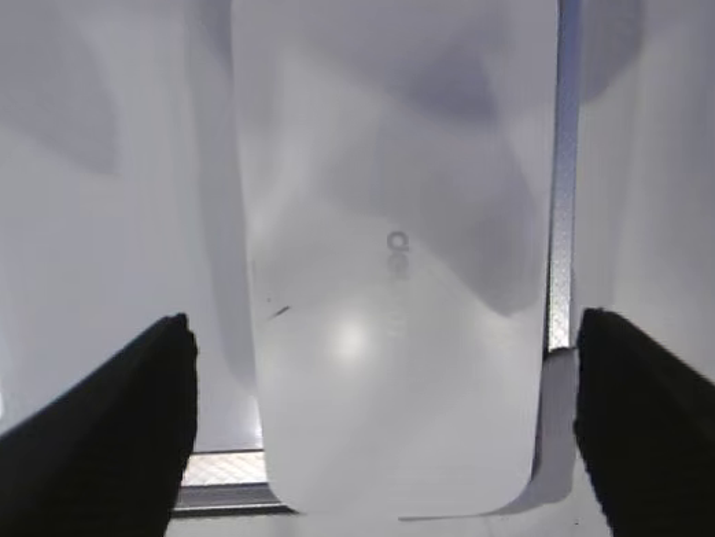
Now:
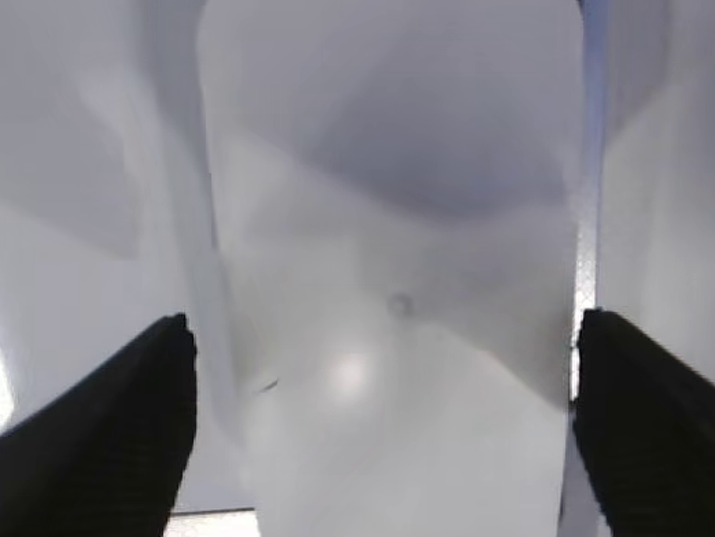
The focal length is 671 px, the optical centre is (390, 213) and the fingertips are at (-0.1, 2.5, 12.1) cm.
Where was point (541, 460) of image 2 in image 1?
[516, 401]
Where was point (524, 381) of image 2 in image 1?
[504, 317]
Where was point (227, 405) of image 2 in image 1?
[237, 341]
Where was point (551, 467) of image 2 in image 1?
[525, 407]
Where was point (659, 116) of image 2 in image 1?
[629, 95]
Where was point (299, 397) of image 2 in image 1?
[304, 323]
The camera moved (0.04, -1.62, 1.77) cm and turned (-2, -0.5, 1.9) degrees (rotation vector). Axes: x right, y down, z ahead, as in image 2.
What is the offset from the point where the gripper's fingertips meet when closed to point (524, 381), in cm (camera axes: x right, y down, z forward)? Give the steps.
Same point in image 1: (504, 317)
Lens distortion: small
Corrected for the turn = (504, 317) rotated by (2, 0.5, -1.9) degrees = (512, 289)
Disparity in y = 289 - 381 = -92 px
Pixels from centre = 289 - 213 = 76 px
Depth = (focal length * move down - pixels from centre * move ahead) / disparity = (671 * (-1.62) - 76 * 1.77) / (-92) = (-1087.02 - 134.52) / (-92) = -1221.54 / (-92) = 13.3 cm
Right of the camera = (x - centre x) * depth / focal length = (524 - 390) * 13.3 / 671 = 2.7 cm
Down from the camera = (y - centre y) * depth / focal length = (381 - 213) * 13.3 / 671 = 3.3 cm
From the fingertips = (right, down, depth) - fingertips = (2.7, 3.3, 13.3) - (-0.1, 2.5, 12.1) = (2.8, 0.8, 1.2) cm
Between the fingers? maybe
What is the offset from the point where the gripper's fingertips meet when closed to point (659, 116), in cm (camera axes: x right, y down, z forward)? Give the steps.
Same point in image 1: (629, 95)
Lens distortion: small
Corrected for the turn = (629, 95) rotated by (2, 0.5, -1.9) degrees = (633, 62)
Disparity in y = 62 - 116 = -54 px
Pixels from centre = 62 - 213 = -151 px
Depth = (focal length * move down - pixels from centre * move ahead) / disparity = (671 * (-1.62) - (-151) * 1.77) / (-54) = (-1087.02 - (-267.27)) / (-54) = -819.75 / (-54) = 15.2 cm
Right of the camera = (x - centre x) * depth / focal length = (659 - 390) * 15.2 / 671 = 6.1 cm
Down from the camera = (y - centre y) * depth / focal length = (116 - 213) * 15.2 / 671 = -2.2 cm
From the fingertips = (right, down, depth) - fingertips = (6.1, -2.2, 15.2) - (-0.1, 2.5, 12.1) = (6.2, -4.7, 3.1) cm
Between the fingers? no
